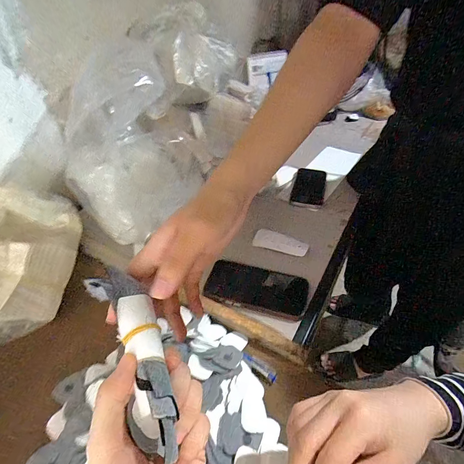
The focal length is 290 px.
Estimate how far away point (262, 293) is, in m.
0.474
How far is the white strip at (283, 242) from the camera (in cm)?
57.2
